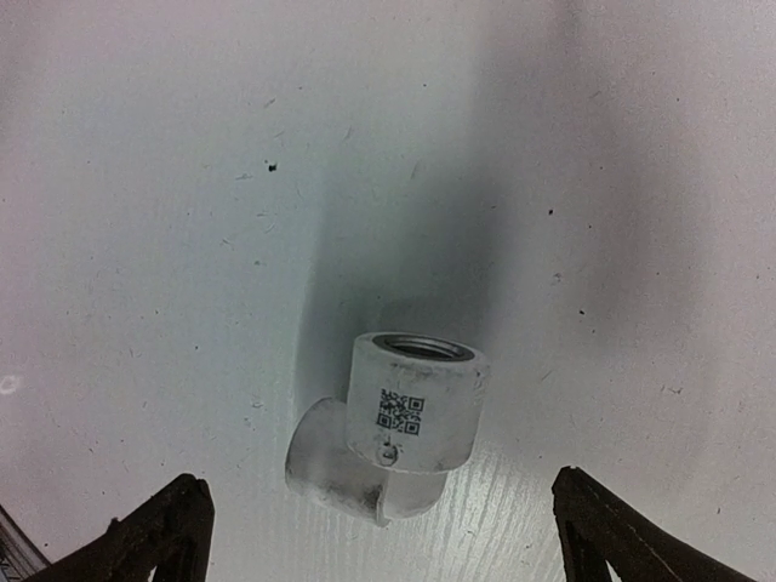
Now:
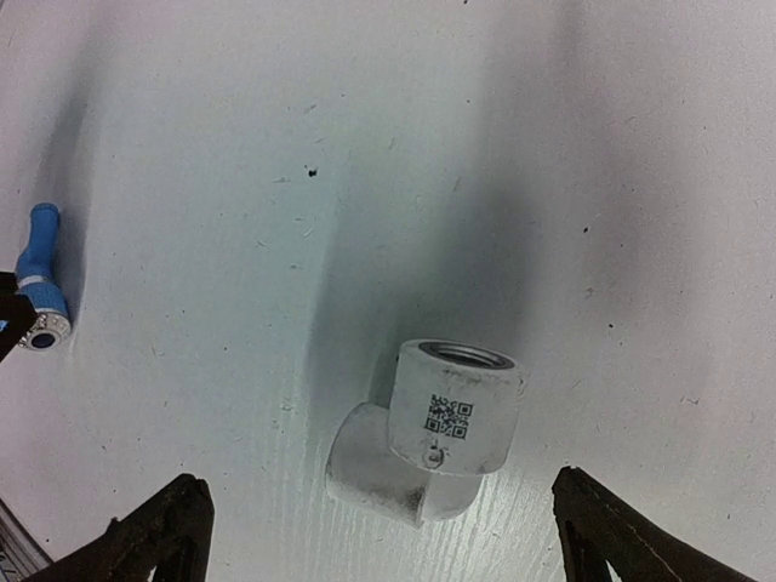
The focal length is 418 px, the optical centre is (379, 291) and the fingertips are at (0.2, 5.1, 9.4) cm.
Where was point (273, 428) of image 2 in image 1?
[245, 426]
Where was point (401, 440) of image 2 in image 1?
[356, 437]
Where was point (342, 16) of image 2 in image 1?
[300, 7]
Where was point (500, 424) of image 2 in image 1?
[456, 419]
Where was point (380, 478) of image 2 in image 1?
[338, 475]
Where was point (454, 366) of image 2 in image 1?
[402, 359]
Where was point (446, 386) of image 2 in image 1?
[395, 380]
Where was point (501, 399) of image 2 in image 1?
[455, 393]
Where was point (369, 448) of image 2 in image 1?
[326, 444]
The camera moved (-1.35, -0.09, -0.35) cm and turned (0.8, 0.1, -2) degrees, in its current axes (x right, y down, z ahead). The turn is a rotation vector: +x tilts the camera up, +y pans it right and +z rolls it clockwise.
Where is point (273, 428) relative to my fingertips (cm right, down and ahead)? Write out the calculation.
Same point in image 1: (245, 426)
Lens distortion: too large to triangulate
Depth by eye ≈ 16.0 cm
Right of the camera ≈ -4.3 cm
Down from the camera ≈ 5.5 cm
Offset = (right, down, depth) − fingertips = (-4.3, 5.5, 16.0) − (0.2, 5.1, 9.4) = (-4.5, 0.4, 6.6) cm
Between the fingers? no
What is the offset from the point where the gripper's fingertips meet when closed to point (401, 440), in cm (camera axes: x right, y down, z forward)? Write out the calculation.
Same point in image 1: (356, 437)
Lens distortion: small
With the camera's turn undone = (356, 437) rotated by (-0.8, -0.1, 2) degrees = (350, 443)
Disparity in x = 350 − 401 = -51 px
Pixels from centre = 350 − 379 = -29 px
Depth = (focal length × move right − pixels from centre × move ahead) ÷ disparity = (418 × (-1.35) − (-29) × (-0.35)) ÷ (-51) = (-564.3 − 10.15) ÷ (-51) = -574.45 ÷ (-51) = 11.3 cm
Right of the camera ≈ 0.6 cm
Down from the camera ≈ 4.2 cm
Offset = (right, down, depth) − fingertips = (0.6, 4.2, 11.3) − (0.2, 5.1, 9.4) = (0.4, -0.9, 1.9) cm
Between the fingers? no
